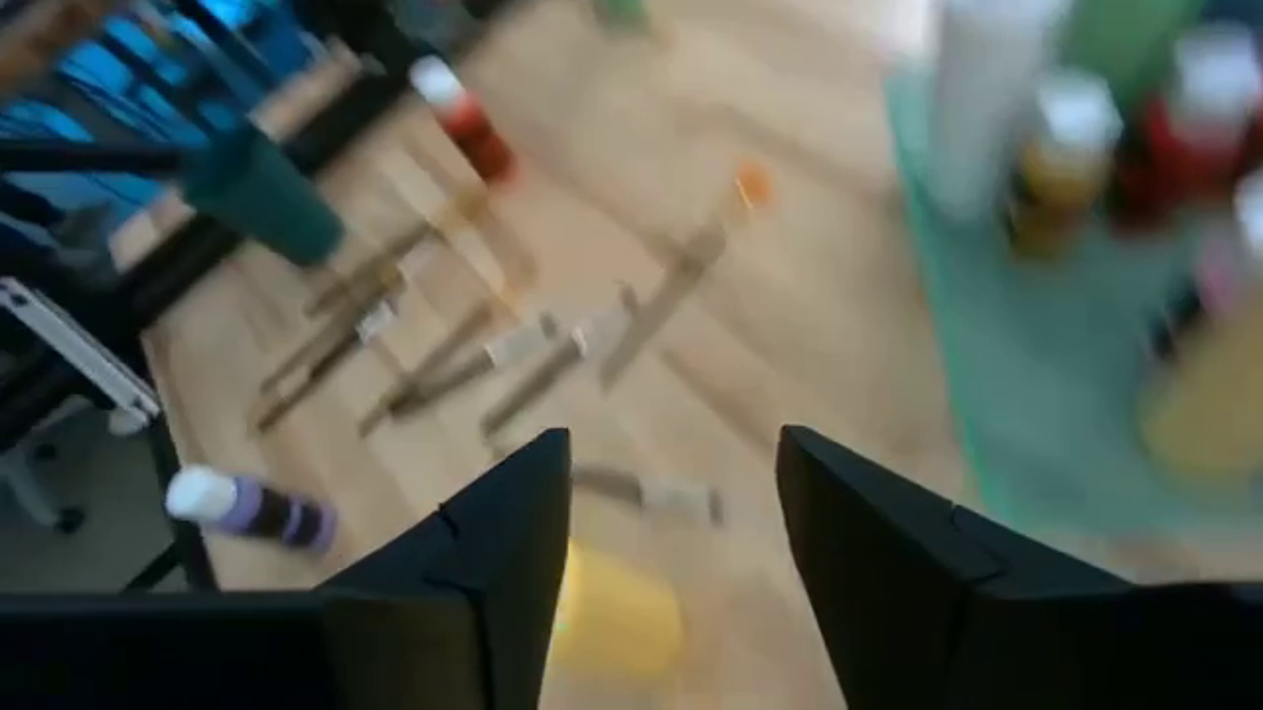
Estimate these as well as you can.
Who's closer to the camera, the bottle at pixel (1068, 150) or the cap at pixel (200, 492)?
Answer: the bottle
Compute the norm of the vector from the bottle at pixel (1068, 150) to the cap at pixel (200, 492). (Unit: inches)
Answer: about 18.0 in
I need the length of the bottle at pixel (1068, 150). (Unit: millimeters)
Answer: about 90 mm
